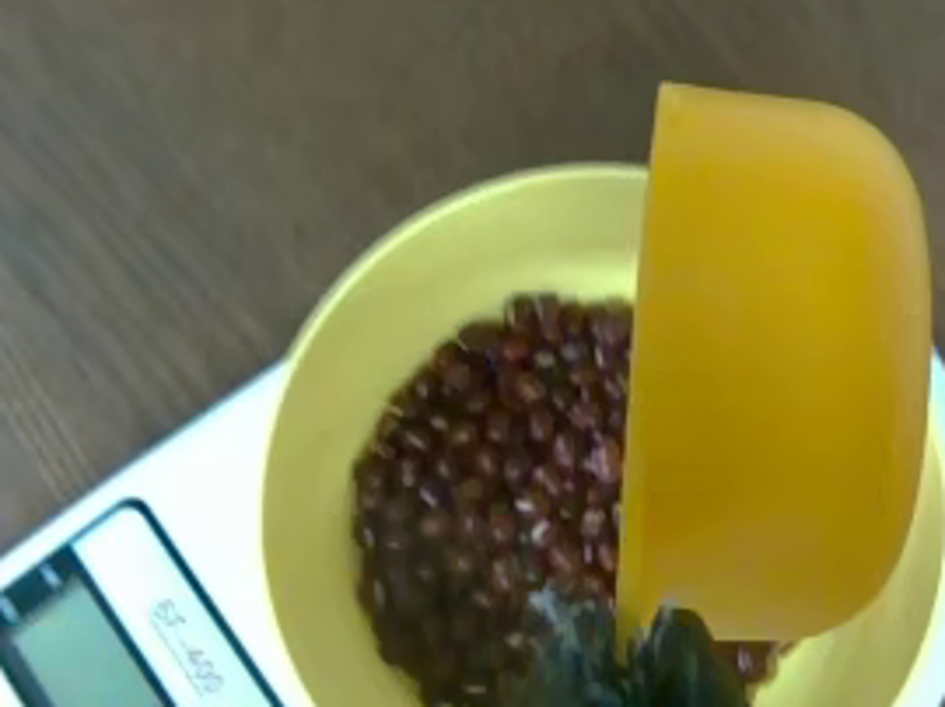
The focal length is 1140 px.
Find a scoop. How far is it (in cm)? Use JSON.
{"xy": [782, 334], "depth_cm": 11.1}
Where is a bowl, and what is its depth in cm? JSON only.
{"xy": [533, 232], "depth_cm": 22.4}
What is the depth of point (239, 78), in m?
0.305
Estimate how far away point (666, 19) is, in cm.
32.8
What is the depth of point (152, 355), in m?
0.276
